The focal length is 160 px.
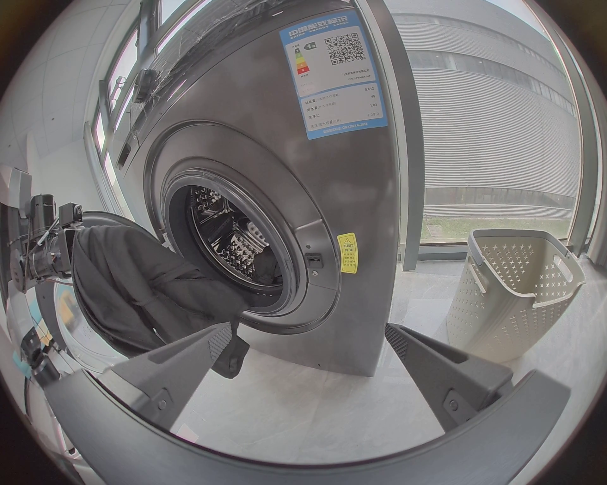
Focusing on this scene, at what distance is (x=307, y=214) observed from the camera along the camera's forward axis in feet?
0.57

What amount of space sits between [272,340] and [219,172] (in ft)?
1.42

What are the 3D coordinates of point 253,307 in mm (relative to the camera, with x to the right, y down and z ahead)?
(-115, 150, 352)

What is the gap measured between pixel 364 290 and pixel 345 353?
22.9 cm

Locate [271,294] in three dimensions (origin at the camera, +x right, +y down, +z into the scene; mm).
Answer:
(-77, 122, 371)

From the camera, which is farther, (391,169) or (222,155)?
(222,155)

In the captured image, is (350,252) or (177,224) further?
(177,224)

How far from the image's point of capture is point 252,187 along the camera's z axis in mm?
182

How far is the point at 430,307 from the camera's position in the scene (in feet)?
1.72

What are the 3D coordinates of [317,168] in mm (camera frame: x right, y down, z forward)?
(12, -66, 139)

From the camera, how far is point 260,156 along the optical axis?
0.15 meters

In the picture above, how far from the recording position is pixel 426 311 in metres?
0.52

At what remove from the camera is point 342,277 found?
20.0 centimetres

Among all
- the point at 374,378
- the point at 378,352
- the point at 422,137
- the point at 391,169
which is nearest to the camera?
the point at 391,169

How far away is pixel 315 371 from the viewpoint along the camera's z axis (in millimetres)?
452

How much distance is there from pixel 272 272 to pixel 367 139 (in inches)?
14.71

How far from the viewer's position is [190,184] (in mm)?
205

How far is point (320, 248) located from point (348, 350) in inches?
10.33

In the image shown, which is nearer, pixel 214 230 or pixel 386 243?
pixel 386 243

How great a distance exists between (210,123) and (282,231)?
0.15m

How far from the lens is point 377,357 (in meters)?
0.30

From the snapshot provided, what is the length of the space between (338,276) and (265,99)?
20.6cm

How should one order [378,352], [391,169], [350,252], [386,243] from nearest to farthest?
[391,169], [386,243], [350,252], [378,352]
